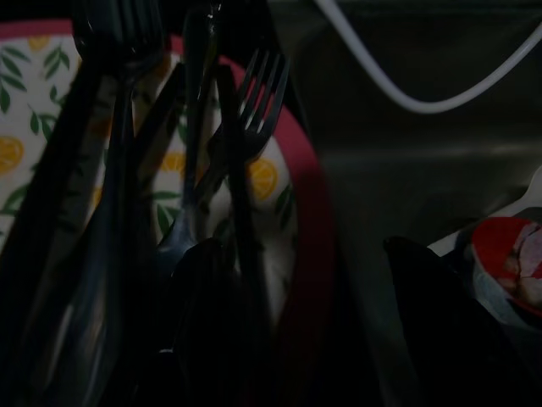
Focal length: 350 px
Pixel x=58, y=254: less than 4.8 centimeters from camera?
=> No.
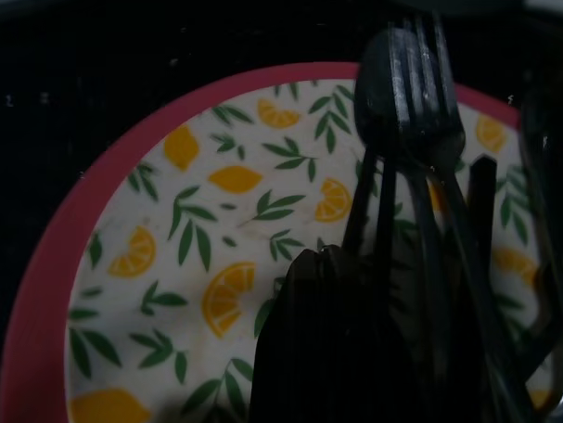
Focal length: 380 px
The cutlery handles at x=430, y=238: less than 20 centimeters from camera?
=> Yes.
